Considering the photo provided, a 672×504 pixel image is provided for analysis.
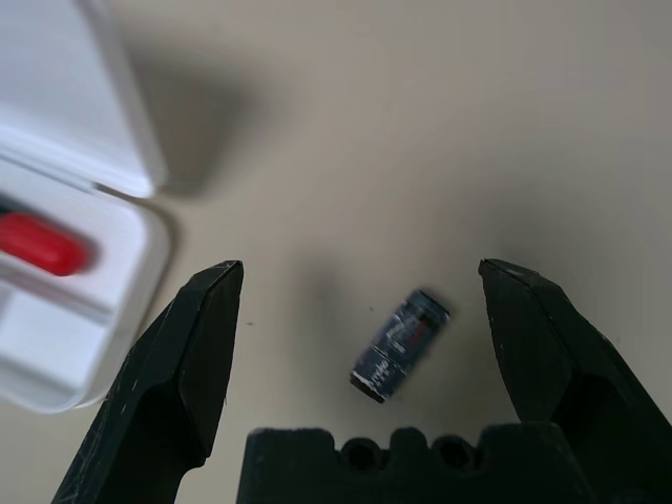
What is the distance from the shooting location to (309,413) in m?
0.160

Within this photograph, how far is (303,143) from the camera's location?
176 millimetres

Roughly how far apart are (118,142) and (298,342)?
10.0 centimetres

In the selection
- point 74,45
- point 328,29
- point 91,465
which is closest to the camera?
point 91,465

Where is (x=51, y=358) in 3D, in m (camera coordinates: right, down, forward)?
(-0.113, 0.044, 0.167)

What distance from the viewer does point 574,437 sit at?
0.267 feet

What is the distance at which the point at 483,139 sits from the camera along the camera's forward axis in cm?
17.1

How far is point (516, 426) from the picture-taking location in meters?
0.063

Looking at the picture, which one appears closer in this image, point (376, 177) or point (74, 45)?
point (74, 45)

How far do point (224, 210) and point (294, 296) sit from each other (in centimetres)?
4.7

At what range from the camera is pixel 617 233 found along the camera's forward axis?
0.162 metres

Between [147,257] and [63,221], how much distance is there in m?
0.041

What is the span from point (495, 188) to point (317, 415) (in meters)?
0.115

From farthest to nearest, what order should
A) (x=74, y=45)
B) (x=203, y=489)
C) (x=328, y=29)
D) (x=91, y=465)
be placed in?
1. (x=328, y=29)
2. (x=203, y=489)
3. (x=74, y=45)
4. (x=91, y=465)

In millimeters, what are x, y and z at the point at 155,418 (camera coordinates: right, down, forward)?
(-32, 30, 75)

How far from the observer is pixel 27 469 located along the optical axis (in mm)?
163

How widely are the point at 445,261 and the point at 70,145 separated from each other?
15.5 cm

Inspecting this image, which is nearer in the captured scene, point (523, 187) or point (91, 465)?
point (91, 465)

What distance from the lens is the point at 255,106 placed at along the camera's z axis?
18.1cm

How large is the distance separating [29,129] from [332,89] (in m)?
0.123

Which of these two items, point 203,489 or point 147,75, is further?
point 147,75

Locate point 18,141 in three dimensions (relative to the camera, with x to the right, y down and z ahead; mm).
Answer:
(-129, -46, 171)

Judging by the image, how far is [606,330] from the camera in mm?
157
